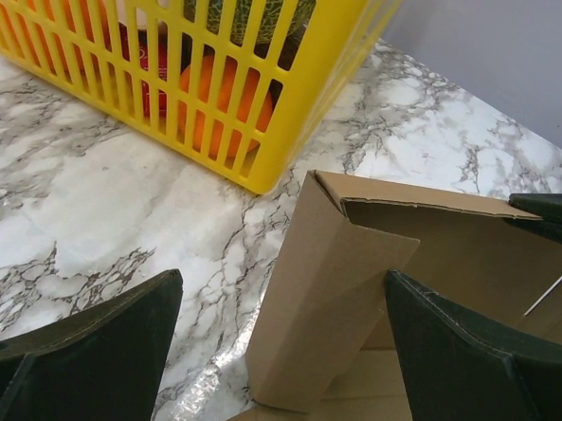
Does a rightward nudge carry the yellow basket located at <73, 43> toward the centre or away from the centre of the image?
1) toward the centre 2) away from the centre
1) toward the centre
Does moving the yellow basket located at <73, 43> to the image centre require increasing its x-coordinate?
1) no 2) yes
2) yes
